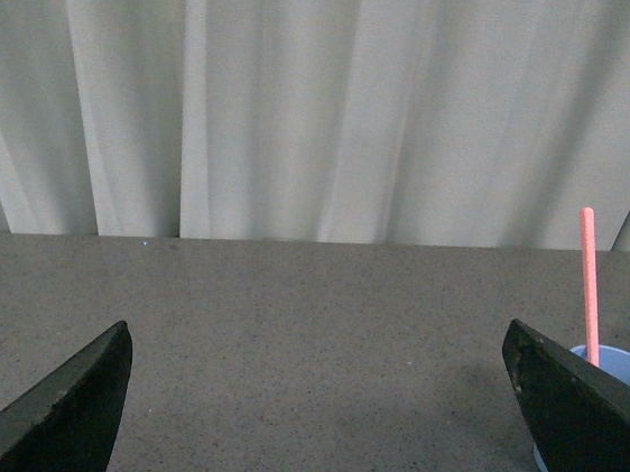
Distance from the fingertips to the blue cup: 35.9 centimeters.
